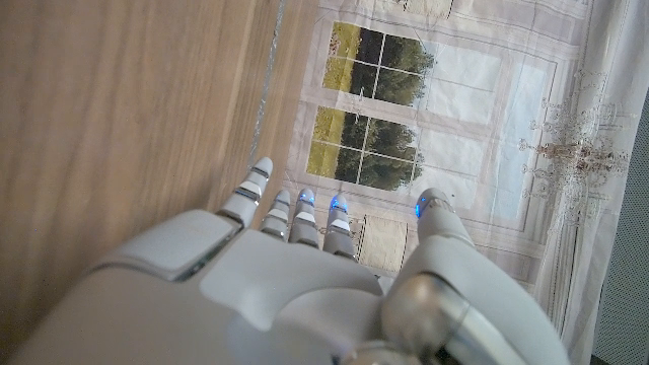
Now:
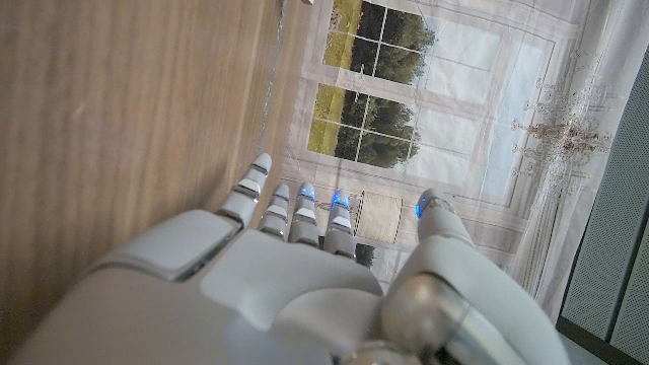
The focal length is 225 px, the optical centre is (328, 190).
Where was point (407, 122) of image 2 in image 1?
[409, 143]
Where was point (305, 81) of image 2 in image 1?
[305, 104]
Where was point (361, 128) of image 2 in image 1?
[362, 149]
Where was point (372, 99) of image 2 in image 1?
[373, 121]
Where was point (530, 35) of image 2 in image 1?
[531, 57]
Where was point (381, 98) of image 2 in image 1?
[382, 120]
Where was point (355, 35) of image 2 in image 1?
[354, 60]
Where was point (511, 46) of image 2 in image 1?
[512, 67]
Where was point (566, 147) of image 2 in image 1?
[579, 167]
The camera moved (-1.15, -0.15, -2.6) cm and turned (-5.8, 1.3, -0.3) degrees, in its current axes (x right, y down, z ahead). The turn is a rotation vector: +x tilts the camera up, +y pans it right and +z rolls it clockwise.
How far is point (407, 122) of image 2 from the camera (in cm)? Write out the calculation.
Match in image 1: (409, 143)
Lens distortion: small
With the camera's turn undone = (409, 143) rotated by (5.8, -1.3, 0.3) degrees = (406, 120)
Shift in y = 120 − 122 = -2 px, too small to triangulate
Depth ≈ 56.2 cm
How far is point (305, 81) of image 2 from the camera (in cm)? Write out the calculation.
Match in image 1: (305, 104)
Lens distortion: small, but non-square pixels can throw off triangulation
Depth ≈ 54.1 cm
